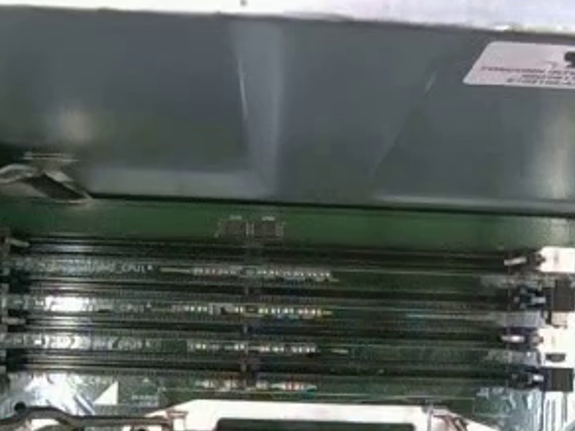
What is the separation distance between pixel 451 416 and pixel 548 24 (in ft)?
0.51

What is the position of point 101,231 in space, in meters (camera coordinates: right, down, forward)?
(-0.051, 0.005, 0.215)

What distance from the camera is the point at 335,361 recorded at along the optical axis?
0.689 ft

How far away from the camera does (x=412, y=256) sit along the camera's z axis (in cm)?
21.4

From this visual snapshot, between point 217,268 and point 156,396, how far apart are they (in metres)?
0.04

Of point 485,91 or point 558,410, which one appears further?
point 558,410

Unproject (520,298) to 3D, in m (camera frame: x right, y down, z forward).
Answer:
(0.063, 0.022, 0.207)

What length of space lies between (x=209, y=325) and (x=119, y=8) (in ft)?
0.50

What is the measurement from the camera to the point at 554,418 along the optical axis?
210 mm

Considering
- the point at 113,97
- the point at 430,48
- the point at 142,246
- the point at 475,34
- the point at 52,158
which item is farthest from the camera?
the point at 142,246

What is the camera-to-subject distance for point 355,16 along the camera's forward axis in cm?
6.6

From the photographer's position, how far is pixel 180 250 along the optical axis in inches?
8.43

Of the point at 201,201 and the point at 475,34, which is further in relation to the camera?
the point at 201,201

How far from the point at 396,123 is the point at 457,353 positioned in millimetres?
95

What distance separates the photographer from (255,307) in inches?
8.34

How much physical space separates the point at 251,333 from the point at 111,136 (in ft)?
0.23

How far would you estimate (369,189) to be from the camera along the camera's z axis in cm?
19.2

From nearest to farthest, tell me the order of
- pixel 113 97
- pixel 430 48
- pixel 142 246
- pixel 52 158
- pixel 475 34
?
pixel 475 34
pixel 430 48
pixel 113 97
pixel 52 158
pixel 142 246

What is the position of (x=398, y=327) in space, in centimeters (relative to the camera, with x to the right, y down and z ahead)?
(3.1, 3.1, 21.1)

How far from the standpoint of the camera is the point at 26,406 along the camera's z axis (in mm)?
209

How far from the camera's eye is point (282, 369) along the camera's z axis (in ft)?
0.69

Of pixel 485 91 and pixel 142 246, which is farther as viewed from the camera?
pixel 142 246

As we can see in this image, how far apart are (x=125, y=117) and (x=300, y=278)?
7.9cm
